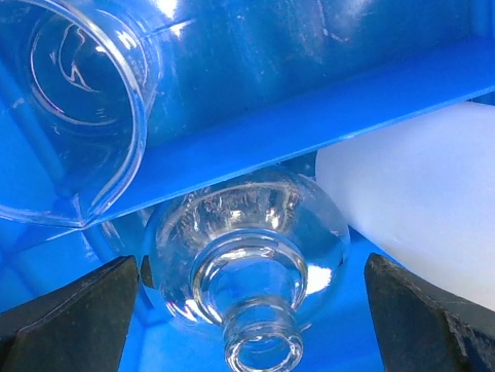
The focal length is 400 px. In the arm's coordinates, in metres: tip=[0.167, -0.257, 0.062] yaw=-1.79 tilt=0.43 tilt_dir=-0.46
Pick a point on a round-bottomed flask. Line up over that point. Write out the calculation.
Round-bottomed flask: at (246, 252)
Spot straight below the gripper: (249, 266)
Offset right in the picture ≈ -0.003 m
Offset up in the picture ≈ 0.016 m
Picture right, in the arm's axes = (cos(yaw), sin(yaw)) = (cos(-1.79), sin(-1.79)) = (-0.217, -0.976)
Picture up, in the arm's axes = (-sin(yaw), cos(yaw)) = (0.976, -0.217)
Move = offset right × picture right + offset up × picture up = -0.003 × (-0.217, -0.976) + 0.016 × (0.976, -0.217) = (0.016, -0.001) m
Goal = tip + move = (0.167, -0.257) + (0.016, -0.001) = (0.183, -0.258) m
Distance to move = √(0.016² + (-0.001)²) = 0.016 m
Lined up to begin with (within 0.02 m)? 0.016 < 0.02, so yes
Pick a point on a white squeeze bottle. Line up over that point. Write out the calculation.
White squeeze bottle: at (459, 188)
Spot straight below the gripper: (249, 266)
Offset right in the picture ≈ 0.058 m
Offset up in the picture ≈ 0.039 m
Picture right, in the arm's axes = (cos(yaw), sin(yaw)) = (cos(-1.79), sin(-1.79)) = (-0.217, -0.976)
Picture up, in the arm's axes = (-sin(yaw), cos(yaw)) = (0.976, -0.217)
Move = offset right × picture right + offset up × picture up = 0.058 × (-0.217, -0.976) + 0.039 × (0.976, -0.217) = (0.025, -0.065) m
Goal = tip + move = (0.167, -0.257) + (0.025, -0.065) = (0.192, -0.322) m
Distance to move = √(0.025² + (-0.065)²) = 0.070 m
Lined up to begin with (within 0.02 m)? 0.070 ≥ 0.02, so no
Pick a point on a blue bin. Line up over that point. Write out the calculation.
Blue bin: at (478, 33)
Spot straight below the gripper: (249, 266)
Offset right in the picture ≈ 0.094 m
Offset up in the picture ≈ 0.076 m
Picture right, in the arm's axes = (cos(yaw), sin(yaw)) = (cos(-1.79), sin(-1.79)) = (-0.217, -0.976)
Picture up, in the arm's axes = (-sin(yaw), cos(yaw)) = (0.976, -0.217)
Move = offset right × picture right + offset up × picture up = 0.094 × (-0.217, -0.976) + 0.076 × (0.976, -0.217) = (0.054, -0.108) m
Goal = tip + move = (0.167, -0.257) + (0.054, -0.108) = (0.221, -0.365) m
Distance to move = √(0.054² + (-0.108)²) = 0.121 m
Lined up to begin with (within 0.02 m)? 0.121 ≥ 0.02, so no
